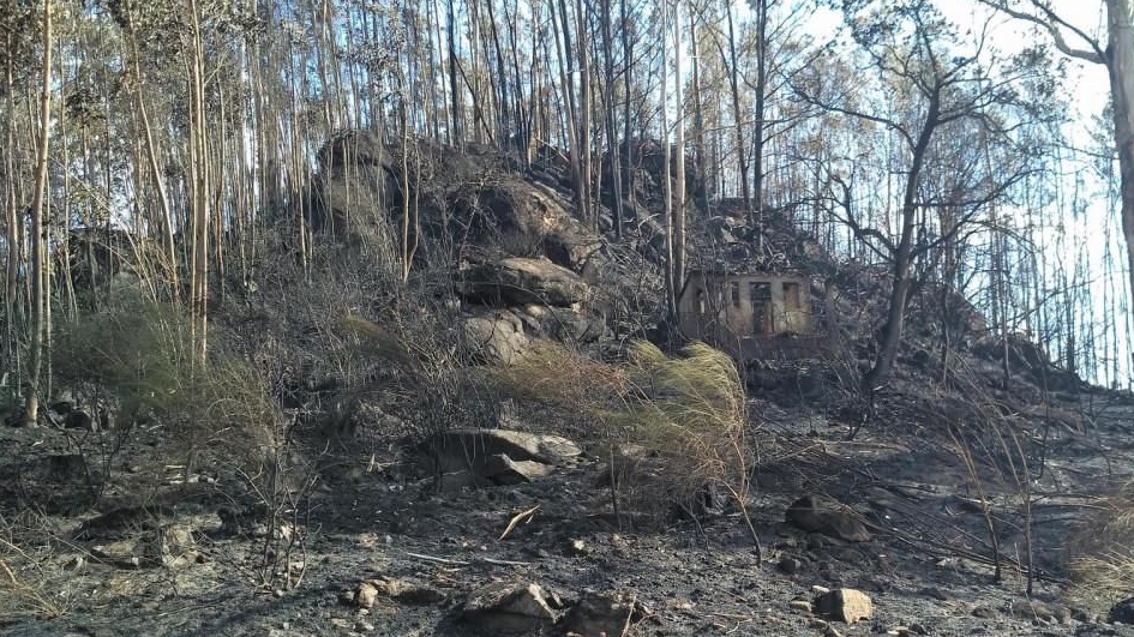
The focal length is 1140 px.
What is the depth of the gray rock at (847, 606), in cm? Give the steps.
Edge pixels: (812, 606), (872, 606)
Actual size ≈ 41.5 cm
Size in pixels = 872 − 812 = 60 px
Depth = focal length × actual size / size in pixels = 1140 × 41.5 / 60 = 788.5 cm
